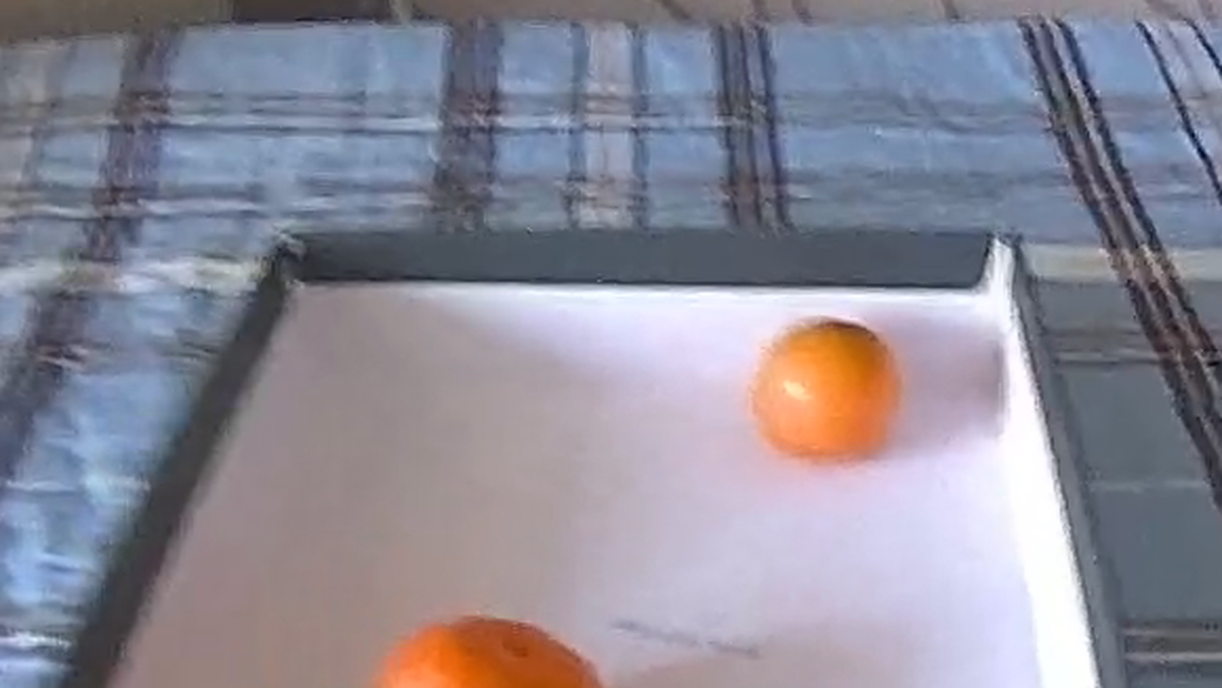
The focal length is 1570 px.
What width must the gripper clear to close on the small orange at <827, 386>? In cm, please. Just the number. 3.1
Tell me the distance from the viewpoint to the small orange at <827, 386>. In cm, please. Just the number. 32.6
